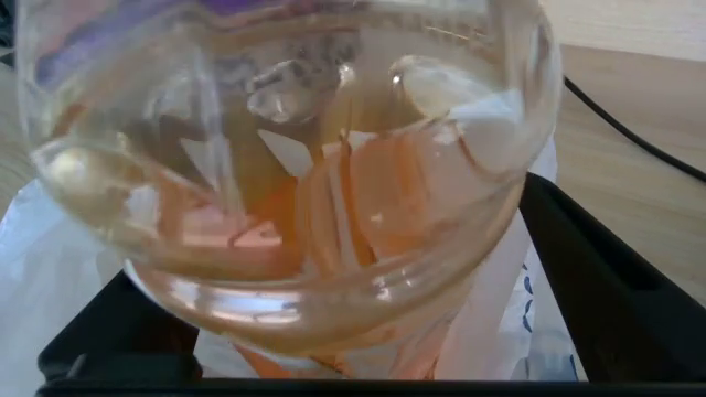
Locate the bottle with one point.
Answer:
[298,165]

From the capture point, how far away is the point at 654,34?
329 millimetres

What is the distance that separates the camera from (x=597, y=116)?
0.922 ft

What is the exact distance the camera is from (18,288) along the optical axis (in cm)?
15.0

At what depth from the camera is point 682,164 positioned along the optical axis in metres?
0.236

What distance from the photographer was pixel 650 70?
31.3 cm

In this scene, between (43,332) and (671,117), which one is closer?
(43,332)

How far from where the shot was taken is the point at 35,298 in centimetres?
15.4

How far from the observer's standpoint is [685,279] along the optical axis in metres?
0.189

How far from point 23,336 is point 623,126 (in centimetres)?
36.6

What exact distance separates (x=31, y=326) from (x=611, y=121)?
35.8cm

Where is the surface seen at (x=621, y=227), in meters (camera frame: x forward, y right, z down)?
(0.211, 0.158, 0.015)

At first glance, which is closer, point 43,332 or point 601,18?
point 43,332

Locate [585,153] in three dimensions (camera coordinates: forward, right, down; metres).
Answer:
(0.255, 0.164, -0.034)

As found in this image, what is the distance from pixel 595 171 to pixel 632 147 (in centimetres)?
4.2

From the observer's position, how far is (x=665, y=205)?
21.8cm

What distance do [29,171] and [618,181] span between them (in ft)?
1.560
